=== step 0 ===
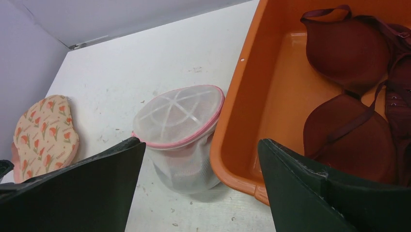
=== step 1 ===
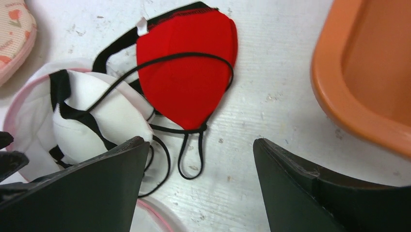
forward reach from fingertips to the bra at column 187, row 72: 11 centimeters.
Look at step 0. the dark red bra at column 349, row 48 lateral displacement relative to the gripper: Right 24 centimeters.
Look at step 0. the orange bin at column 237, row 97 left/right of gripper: Right.
